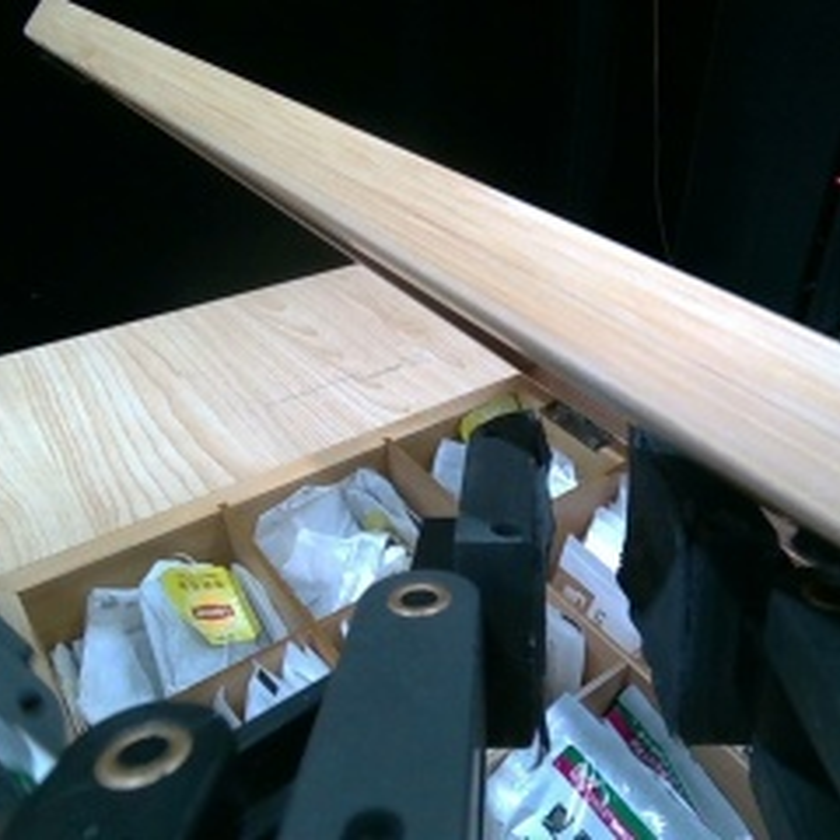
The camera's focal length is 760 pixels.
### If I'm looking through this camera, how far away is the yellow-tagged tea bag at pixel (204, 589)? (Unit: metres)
About 0.256 metres.

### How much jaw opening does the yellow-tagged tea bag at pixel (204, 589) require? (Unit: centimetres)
About 2.1 centimetres.

